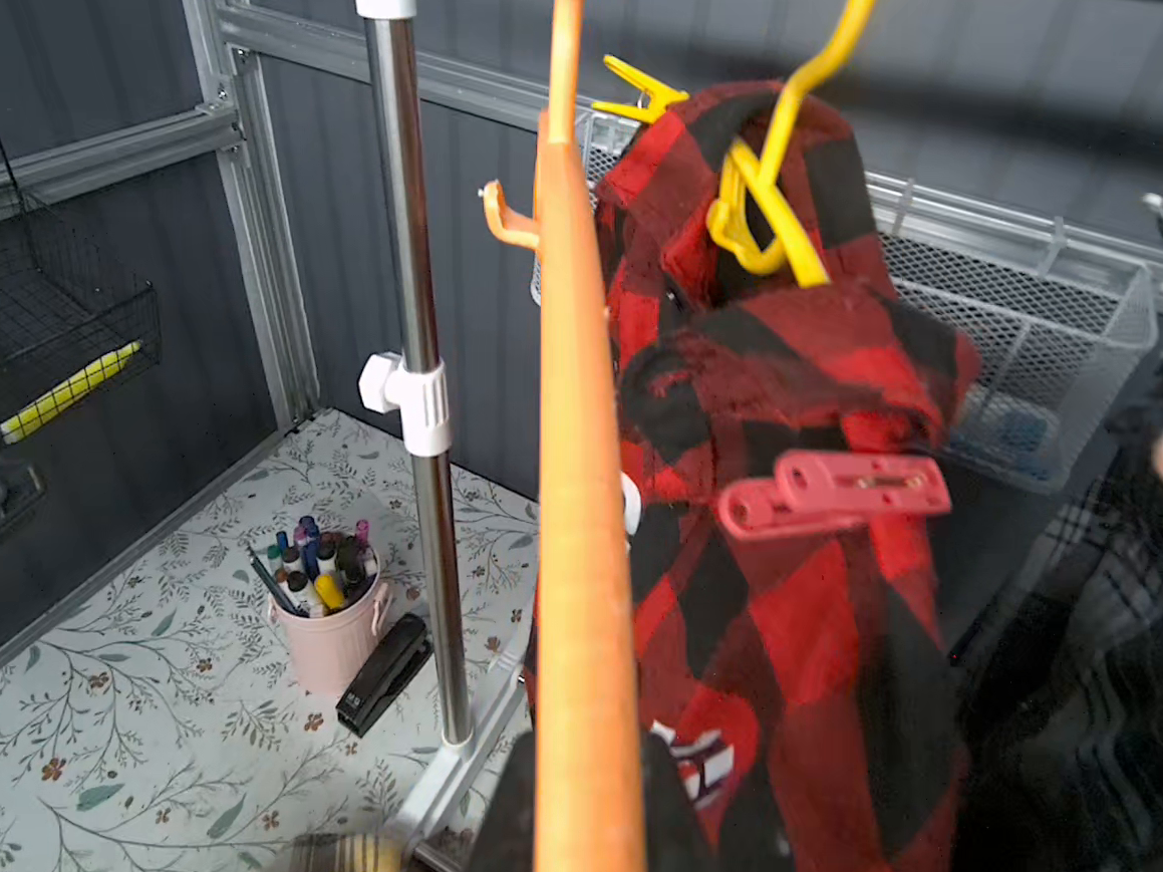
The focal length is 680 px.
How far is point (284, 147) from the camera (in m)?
0.751
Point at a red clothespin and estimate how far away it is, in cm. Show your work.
Pixel: (826, 491)
Edges: (828, 453), (836, 530)
Apparent size = √((836 - 828)² + (530 - 453)²) = 77 px
Physical size ≈ 1.8 cm
Depth = focal length × physical size / apparent size = 680 × 1.8 / 77 = 15.9 cm
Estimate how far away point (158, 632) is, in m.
0.678
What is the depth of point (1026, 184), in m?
0.451
